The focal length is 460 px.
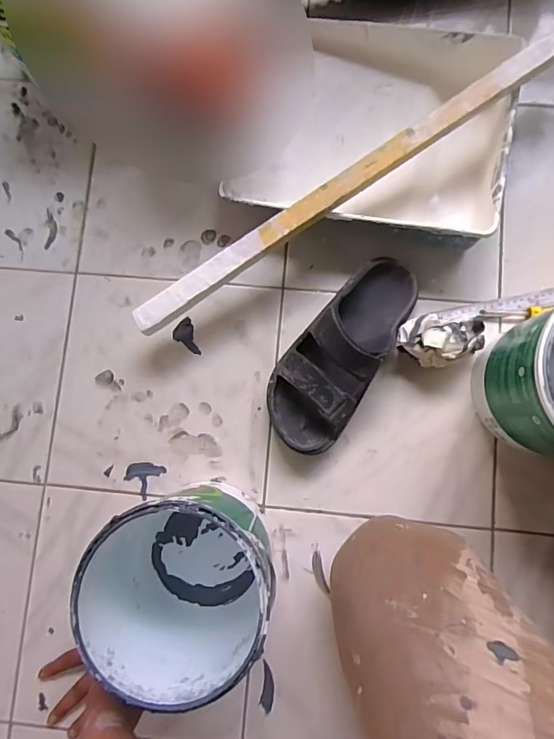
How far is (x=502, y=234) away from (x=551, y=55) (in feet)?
0.698

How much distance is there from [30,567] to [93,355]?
30.2 centimetres

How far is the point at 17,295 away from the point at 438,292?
0.602 m

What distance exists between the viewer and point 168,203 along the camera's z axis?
67.5 centimetres

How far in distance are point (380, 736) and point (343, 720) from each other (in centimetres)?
21.1

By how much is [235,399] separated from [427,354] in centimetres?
26.2

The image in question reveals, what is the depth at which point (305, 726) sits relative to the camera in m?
0.587

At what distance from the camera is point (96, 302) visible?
0.664 m

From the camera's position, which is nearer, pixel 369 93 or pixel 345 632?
pixel 345 632

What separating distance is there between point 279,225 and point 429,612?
0.455m

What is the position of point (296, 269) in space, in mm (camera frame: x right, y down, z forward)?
(28, -143, 656)

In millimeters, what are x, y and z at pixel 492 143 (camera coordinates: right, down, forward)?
(305, -320, 651)

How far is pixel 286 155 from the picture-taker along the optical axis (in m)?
0.658

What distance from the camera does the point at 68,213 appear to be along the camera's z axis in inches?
26.57

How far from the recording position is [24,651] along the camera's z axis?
608 mm

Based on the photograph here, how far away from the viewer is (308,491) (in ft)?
2.045

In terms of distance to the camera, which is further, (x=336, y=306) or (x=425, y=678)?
(x=336, y=306)

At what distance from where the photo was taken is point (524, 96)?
2.202 ft

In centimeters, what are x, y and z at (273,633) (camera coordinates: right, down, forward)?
(-0.4, 34.6, 60.3)

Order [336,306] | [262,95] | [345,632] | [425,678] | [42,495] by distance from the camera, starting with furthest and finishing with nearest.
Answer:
[262,95]
[42,495]
[336,306]
[345,632]
[425,678]

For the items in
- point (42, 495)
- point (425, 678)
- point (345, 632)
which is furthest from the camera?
point (42, 495)

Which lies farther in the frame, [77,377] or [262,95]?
[262,95]

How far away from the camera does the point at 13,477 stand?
2.123 feet
